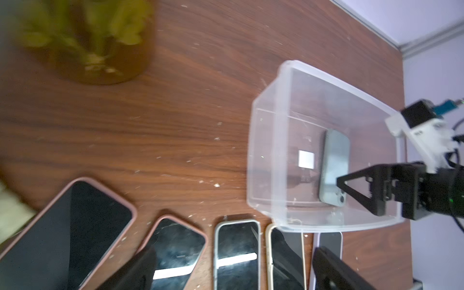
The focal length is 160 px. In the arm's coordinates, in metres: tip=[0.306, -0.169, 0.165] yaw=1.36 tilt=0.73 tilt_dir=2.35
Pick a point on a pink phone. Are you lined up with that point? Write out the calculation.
Pink phone: pixel (179, 242)
Where the gripper would land if it went straight down: (184, 204)
Error right in the picture ≈ -0.006 m
Error up in the picture ≈ -0.045 m
Picture right, in the arm's axes = (cos(yaw), sin(yaw)) = (cos(1.36), sin(1.36)) = (0.209, 0.978)
Picture up, in the arm's axes = (-sin(yaw), cos(yaw)) = (-0.978, 0.209)
Move = error right * picture right + error up * picture up = -0.006 * (0.209, 0.978) + (-0.045) * (-0.978, 0.209) = (0.043, -0.015) m
Target = tip + move = (0.306, -0.169) + (0.043, -0.015) = (0.349, -0.184) m
Distance to move = sqrt(0.043^2 + (-0.015)^2) = 0.046 m
Lined up (within 0.02 m)? 0.046 >= 0.02, so no
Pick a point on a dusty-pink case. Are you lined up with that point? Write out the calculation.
Dusty-pink case: pixel (87, 179)
Where the gripper would land if it went straight down: (184, 204)
Error right in the picture ≈ -0.110 m
Error up in the picture ≈ 0.035 m
Picture right, in the arm's axes = (cos(yaw), sin(yaw)) = (cos(1.36), sin(1.36)) = (0.209, 0.978)
Picture up, in the arm's axes = (-sin(yaw), cos(yaw)) = (-0.978, 0.209)
Move = error right * picture right + error up * picture up = -0.110 * (0.209, 0.978) + 0.035 * (-0.978, 0.209) = (-0.057, -0.100) m
Target = tip + move = (0.306, -0.169) + (-0.057, -0.100) = (0.249, -0.269) m
Distance to move = sqrt((-0.057)^2 + (-0.100)^2) = 0.115 m
Lined up (within 0.02 m)? 0.115 >= 0.02, so no
